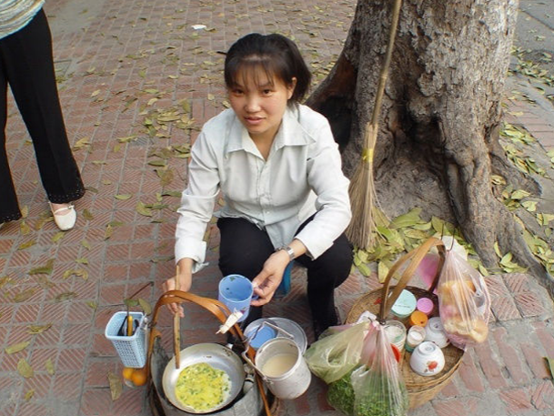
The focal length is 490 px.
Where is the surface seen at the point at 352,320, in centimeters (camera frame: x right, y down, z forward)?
(34, 50, 220)

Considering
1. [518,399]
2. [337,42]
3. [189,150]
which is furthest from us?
[337,42]

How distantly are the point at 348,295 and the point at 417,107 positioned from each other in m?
1.11

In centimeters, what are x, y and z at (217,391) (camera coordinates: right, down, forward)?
(-22, 68, 183)

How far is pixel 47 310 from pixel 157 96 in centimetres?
238

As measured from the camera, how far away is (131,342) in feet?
6.10

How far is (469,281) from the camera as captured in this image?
6.93ft

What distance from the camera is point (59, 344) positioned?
2.39 metres

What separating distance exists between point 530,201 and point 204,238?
2.05 metres

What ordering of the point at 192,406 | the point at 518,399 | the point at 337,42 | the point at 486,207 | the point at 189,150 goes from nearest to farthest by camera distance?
the point at 192,406 → the point at 518,399 → the point at 486,207 → the point at 189,150 → the point at 337,42

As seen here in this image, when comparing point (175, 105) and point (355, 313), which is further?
point (175, 105)

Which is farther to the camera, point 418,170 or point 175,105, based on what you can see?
point 175,105

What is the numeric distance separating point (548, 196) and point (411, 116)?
1.12m

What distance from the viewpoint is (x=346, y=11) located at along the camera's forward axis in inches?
243

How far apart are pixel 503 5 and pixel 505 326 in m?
1.65

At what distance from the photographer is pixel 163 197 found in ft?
10.7

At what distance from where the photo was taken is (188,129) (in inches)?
154

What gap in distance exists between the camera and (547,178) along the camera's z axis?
3.28 metres

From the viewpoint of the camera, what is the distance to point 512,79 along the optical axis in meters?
4.84

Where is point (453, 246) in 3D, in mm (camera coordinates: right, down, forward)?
(803, 174, 2243)

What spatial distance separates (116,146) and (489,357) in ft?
9.54

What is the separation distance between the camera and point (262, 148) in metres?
2.06

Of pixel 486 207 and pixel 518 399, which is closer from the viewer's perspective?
pixel 518 399
